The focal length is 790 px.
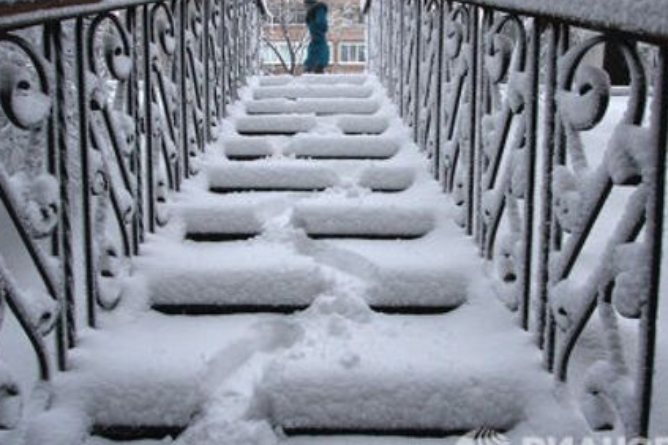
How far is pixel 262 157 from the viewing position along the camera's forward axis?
13.7ft

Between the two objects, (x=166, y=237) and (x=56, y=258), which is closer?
(x=56, y=258)

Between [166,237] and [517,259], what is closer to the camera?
[517,259]

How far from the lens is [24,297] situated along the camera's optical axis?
182cm

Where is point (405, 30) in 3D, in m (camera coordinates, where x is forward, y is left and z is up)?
(4.83, -0.44, 1.18)

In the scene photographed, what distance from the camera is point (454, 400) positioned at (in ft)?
6.56

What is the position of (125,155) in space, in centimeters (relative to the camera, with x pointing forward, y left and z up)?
(258, 69, 22)

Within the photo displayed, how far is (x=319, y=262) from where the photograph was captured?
2.76 m

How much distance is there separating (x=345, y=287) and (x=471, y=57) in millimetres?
949

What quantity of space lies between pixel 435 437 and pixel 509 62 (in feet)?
3.79

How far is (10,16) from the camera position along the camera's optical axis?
1465 mm

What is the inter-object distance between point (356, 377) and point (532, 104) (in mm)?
881

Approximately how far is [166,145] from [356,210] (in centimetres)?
85

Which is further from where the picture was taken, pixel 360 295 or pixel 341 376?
pixel 360 295

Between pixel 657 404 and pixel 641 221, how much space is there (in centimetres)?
62

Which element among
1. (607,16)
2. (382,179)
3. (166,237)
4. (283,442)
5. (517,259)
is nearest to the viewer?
(607,16)

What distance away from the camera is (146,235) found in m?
2.92

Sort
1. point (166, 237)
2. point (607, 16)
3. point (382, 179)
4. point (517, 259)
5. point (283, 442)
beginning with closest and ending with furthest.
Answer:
point (607, 16), point (283, 442), point (517, 259), point (166, 237), point (382, 179)

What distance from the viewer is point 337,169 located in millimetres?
3685

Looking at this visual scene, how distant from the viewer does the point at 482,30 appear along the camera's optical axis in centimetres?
264

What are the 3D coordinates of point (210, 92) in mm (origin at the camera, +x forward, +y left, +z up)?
(4465, 702, 742)

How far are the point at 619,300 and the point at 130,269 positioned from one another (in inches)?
65.0

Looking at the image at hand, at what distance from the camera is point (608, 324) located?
1.64 m
